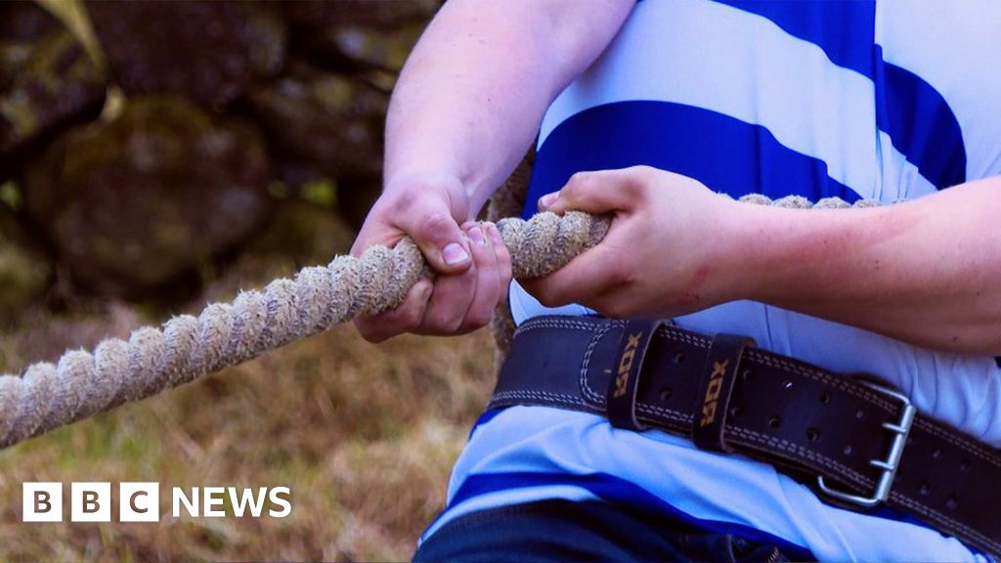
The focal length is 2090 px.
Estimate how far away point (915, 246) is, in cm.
137.2
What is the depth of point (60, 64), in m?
3.072
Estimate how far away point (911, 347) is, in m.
1.448
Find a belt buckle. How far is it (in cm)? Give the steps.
Position in the image: (879, 463)
Edges: (858, 505), (906, 396)
Size in pixels = sqrt((906 - 858)^2 + (505 - 396)^2) = 119 px
True size ≈ 8.2 cm
Distance from the camera = focal length * true size / size in pixels = 2090 * 8.2 / 119 = 144.0 cm
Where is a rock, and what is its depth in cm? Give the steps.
Position in the image: (150, 194)
Edges: (35, 223), (267, 162)
Size in pixels = sqrt((267 - 35)^2 + (223 - 162)^2) = 240 px
True size ≈ 35.5 cm
Distance from the camera = focal length * true size / size in pixels = 2090 * 35.5 / 240 = 309.1 cm
